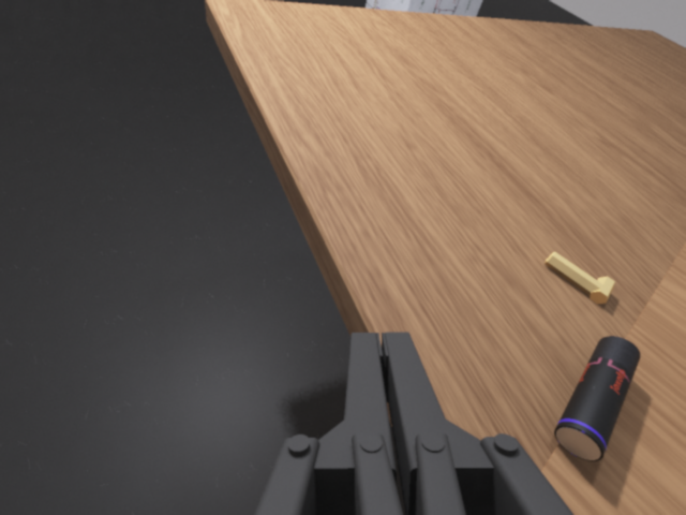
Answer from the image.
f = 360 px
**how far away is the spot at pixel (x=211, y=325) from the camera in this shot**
40.1 in.

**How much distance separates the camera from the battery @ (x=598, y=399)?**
6.2 in.

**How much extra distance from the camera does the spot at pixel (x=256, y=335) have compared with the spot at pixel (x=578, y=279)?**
31.6 in.

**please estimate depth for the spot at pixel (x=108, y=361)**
35.7 in.

